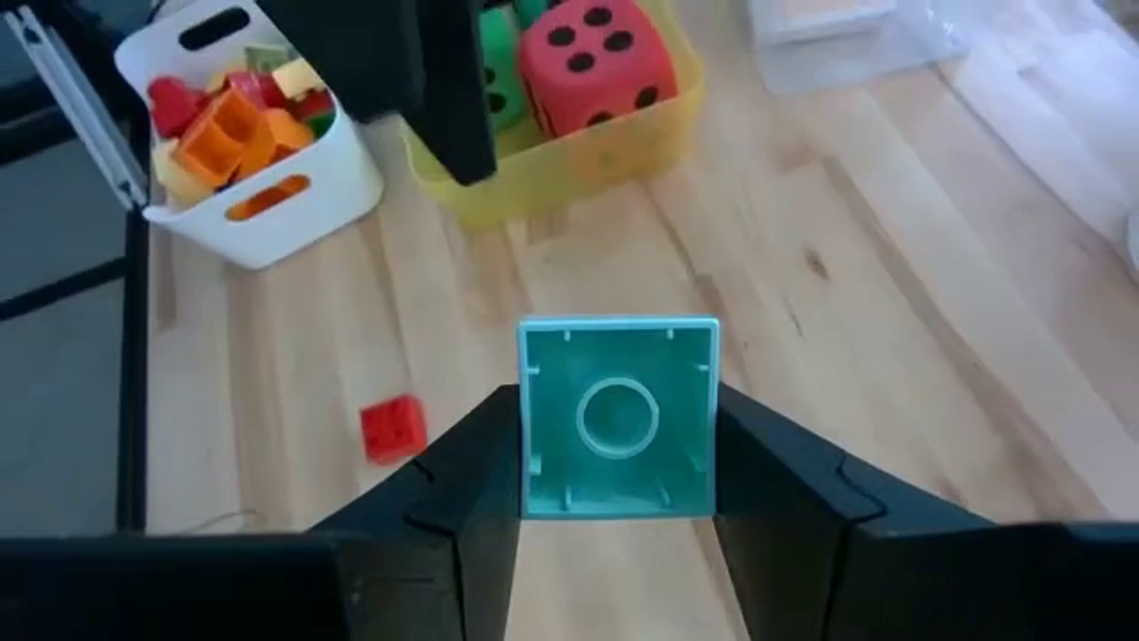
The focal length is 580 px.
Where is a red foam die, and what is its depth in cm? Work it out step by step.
Pixel: (605, 64)
Opposite edges: (523, 81), (661, 35)
Apparent size = sqrt((661 - 523)^2 + (81 - 35)^2) = 145 px
Actual size: about 8.7 cm
Distance = focal length * actual size / apparent size = 580 * 8.7 / 145 = 34.8 cm
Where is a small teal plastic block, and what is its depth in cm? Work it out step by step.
Pixel: (620, 419)
Opposite edges: (618, 318), (620, 517)
Apparent size = sqrt((620 - 618)^2 + (517 - 318)^2) = 199 px
Actual size: about 3.1 cm
Distance = focal length * actual size / apparent size = 580 * 3.1 / 199 = 9.0 cm
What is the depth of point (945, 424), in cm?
30.3
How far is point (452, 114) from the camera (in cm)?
15.9
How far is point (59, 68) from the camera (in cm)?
43.9
